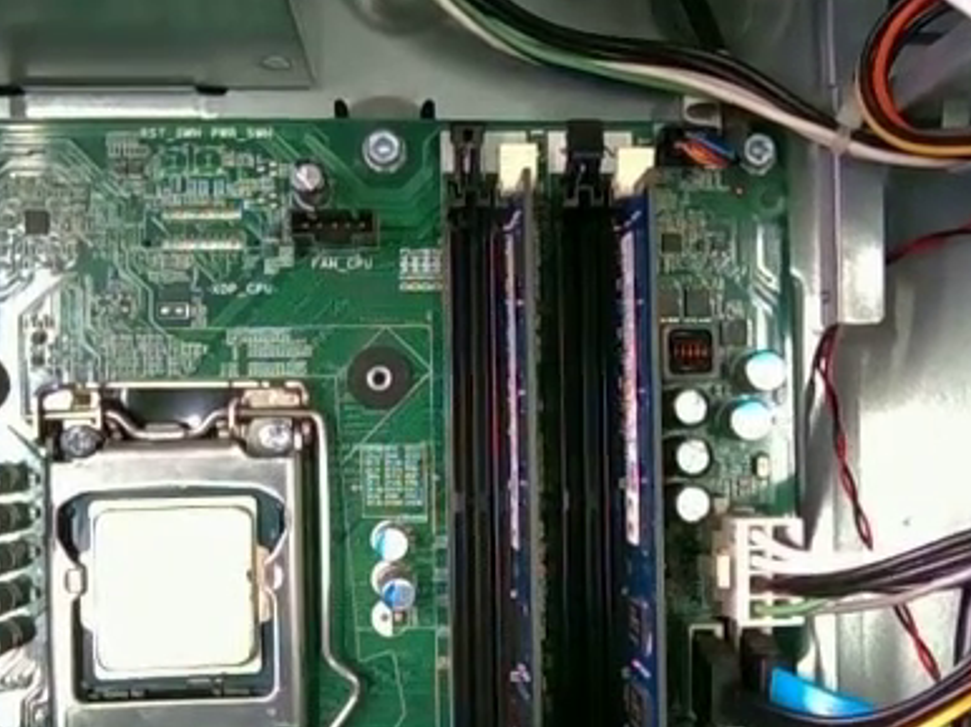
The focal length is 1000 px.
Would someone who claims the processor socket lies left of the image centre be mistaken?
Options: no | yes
no
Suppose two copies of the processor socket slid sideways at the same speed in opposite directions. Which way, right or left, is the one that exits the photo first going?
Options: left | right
left
